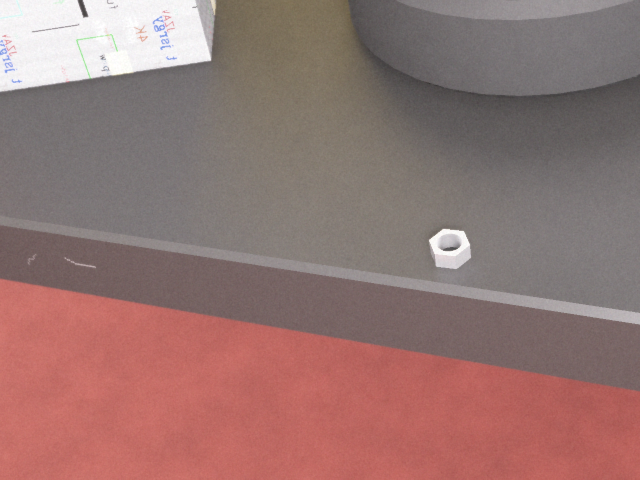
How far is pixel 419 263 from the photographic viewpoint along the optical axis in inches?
11.93

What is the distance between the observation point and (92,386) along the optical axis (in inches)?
49.56

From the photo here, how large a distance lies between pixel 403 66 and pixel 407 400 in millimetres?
848

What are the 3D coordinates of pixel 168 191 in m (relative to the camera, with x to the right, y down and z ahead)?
(-0.046, -0.015, 0.342)

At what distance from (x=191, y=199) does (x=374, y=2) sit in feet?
0.277

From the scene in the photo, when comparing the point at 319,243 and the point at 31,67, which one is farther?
the point at 31,67

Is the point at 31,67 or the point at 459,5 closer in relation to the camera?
the point at 459,5

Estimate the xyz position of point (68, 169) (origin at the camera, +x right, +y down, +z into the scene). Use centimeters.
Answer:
(-8.0, -2.2, 35.8)

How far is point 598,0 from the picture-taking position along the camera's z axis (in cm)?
32.2

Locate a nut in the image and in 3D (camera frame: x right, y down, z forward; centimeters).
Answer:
[450,241], at (3.5, 0.0, 30.4)

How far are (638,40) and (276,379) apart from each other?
0.927 meters

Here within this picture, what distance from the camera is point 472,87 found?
13.63 inches

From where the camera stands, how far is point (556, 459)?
109.5 cm

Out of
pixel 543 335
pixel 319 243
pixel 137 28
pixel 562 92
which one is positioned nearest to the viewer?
pixel 543 335

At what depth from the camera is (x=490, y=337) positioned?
11.89 inches

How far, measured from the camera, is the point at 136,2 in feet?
1.225

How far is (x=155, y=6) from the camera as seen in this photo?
1.229 feet
